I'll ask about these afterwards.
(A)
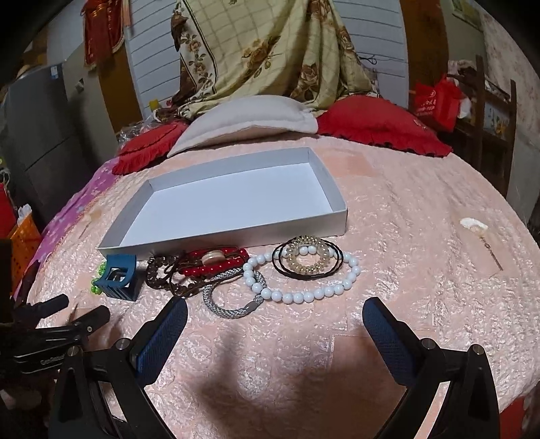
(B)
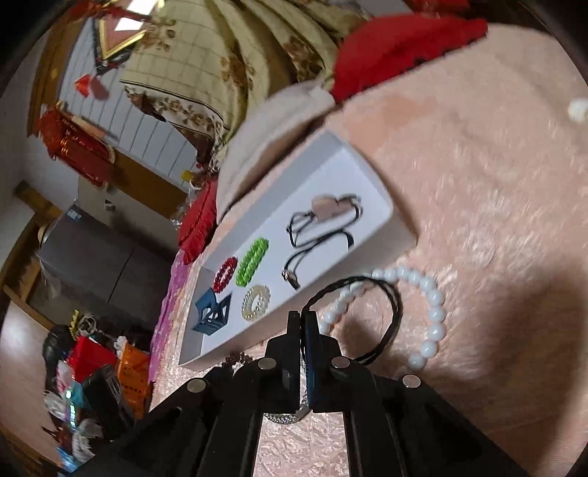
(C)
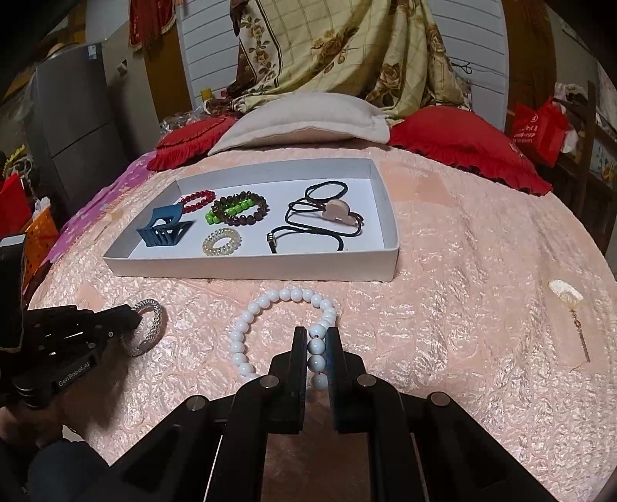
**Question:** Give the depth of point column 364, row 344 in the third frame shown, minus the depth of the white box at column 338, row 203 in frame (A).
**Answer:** -8 centimeters.

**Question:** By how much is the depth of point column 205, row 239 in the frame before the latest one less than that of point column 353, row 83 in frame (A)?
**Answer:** 17 centimeters.

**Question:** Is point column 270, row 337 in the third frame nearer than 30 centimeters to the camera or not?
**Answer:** Yes.

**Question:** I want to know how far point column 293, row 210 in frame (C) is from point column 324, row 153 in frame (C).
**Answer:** 23 centimeters.

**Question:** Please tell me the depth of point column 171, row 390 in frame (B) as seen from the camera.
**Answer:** 34 centimeters.

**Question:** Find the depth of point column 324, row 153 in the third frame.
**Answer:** 43 centimeters.

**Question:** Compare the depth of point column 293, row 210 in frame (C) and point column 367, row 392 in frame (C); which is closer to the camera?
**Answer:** Point column 367, row 392 in frame (C).

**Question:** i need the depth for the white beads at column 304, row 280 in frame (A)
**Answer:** 19 centimeters.

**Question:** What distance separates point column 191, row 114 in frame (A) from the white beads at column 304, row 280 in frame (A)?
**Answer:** 100 centimeters.

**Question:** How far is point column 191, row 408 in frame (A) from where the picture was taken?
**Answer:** 11 centimeters.

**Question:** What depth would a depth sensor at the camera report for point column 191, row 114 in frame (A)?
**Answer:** 83 centimeters.

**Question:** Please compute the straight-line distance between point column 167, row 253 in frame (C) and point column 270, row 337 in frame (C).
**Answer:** 18 centimeters.

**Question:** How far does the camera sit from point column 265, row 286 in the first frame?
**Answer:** 19 centimeters.

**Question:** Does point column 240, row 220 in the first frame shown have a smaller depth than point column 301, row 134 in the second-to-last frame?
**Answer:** Yes.

